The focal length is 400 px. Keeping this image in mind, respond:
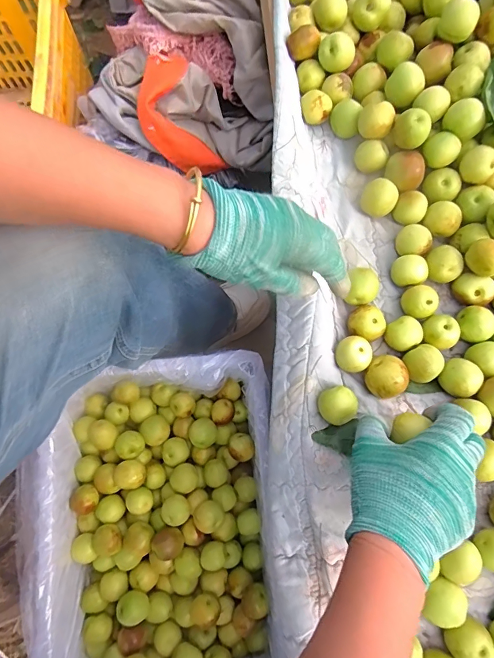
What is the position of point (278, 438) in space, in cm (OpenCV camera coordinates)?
(3.1, 10.6, 38.7)

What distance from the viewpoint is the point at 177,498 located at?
518 millimetres

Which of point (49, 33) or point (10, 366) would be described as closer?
point (10, 366)

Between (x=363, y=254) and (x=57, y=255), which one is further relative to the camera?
(x=363, y=254)

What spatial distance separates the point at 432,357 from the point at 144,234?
0.926 feet

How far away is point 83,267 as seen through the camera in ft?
0.937

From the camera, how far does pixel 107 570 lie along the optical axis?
21.02 inches

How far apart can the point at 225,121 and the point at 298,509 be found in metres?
0.501

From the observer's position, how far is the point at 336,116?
0.442 metres

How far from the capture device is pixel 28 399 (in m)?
0.317

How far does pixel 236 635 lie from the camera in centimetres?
52.0

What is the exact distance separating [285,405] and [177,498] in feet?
0.769

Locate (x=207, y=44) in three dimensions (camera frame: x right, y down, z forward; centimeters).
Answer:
(-5.4, -38.3, 53.8)

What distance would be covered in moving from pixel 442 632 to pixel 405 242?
1.164 ft

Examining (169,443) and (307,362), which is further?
(169,443)

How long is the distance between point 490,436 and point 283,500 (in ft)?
0.665

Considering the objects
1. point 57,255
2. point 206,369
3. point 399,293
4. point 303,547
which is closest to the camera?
point 57,255

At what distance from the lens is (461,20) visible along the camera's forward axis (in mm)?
398

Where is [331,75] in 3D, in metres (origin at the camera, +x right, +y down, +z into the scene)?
(0.093, -0.278, 0.438)

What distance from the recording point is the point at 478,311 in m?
0.389

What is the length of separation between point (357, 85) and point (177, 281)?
29.4cm

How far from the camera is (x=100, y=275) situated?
29.7 centimetres

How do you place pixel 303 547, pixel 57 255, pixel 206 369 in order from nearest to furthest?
pixel 57 255
pixel 303 547
pixel 206 369
